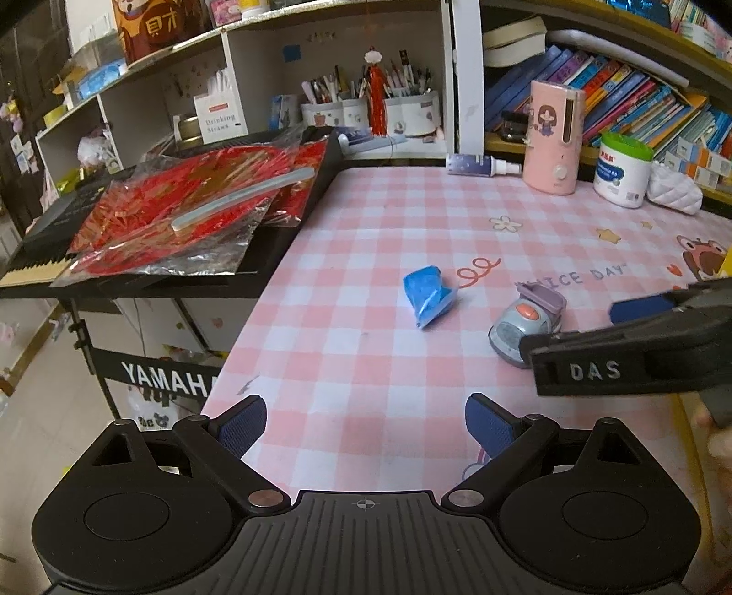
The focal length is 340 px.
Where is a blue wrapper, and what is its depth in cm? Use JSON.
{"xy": [430, 298], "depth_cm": 26.2}
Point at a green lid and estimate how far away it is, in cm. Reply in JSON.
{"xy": [626, 145], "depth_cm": 33.6}
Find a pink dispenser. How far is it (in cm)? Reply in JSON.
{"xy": [557, 106], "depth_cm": 33.5}
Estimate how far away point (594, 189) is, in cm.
43.8
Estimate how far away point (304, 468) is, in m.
0.194
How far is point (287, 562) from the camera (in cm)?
4.3
